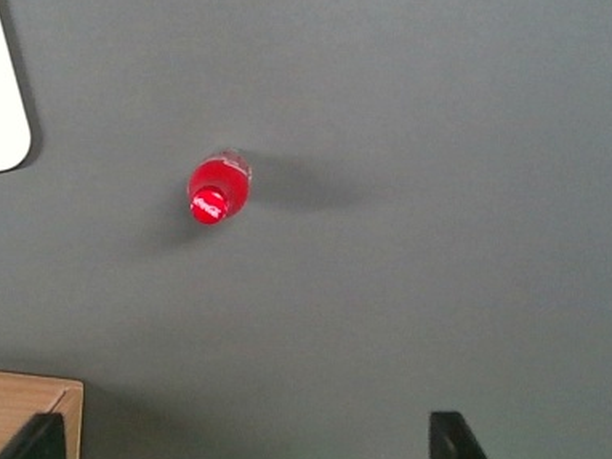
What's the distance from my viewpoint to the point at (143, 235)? Around 64.1 cm.
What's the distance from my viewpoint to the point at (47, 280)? Around 64.3 cm.
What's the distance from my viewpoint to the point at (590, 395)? Around 71.6 cm.
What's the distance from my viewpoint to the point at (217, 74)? Around 61.1 cm.
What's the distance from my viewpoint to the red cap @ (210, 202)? Around 45.9 cm.
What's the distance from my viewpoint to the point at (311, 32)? Around 60.9 cm.
